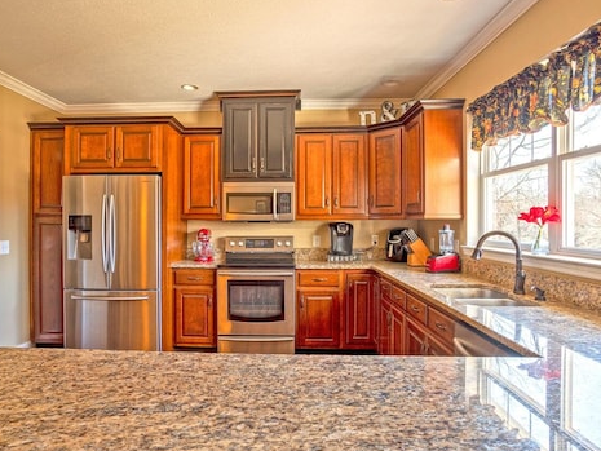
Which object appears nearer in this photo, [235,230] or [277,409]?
[277,409]

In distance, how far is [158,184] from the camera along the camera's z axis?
3.08 metres

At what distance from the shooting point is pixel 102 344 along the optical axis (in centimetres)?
304

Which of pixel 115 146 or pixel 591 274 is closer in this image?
pixel 591 274

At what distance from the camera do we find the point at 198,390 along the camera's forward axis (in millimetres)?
800

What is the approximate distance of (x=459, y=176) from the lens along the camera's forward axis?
3063 millimetres

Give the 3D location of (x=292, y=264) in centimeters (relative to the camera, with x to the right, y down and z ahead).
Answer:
(-9, 37, 348)

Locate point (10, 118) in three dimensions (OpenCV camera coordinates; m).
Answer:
(-2.71, -1.00, 3.14)

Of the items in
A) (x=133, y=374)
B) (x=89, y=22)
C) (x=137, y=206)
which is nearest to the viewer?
(x=133, y=374)

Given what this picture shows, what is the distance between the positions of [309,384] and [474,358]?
1.71ft

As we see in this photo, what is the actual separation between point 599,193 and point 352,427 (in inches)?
75.8

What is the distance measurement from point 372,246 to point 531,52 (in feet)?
7.33

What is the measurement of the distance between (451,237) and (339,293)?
107cm

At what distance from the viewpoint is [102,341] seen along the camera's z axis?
305 centimetres

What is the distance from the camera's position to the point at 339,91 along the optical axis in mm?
3653

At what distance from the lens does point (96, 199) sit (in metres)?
3.00

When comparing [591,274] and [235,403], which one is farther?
[591,274]

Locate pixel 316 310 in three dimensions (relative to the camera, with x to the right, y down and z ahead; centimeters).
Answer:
(13, 79, 334)

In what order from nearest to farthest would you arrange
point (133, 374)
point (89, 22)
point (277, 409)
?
point (277, 409)
point (133, 374)
point (89, 22)

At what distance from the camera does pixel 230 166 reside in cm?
351

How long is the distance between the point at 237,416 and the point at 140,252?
2679 millimetres

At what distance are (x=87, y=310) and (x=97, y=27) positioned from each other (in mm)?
2264

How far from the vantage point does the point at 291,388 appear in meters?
0.83
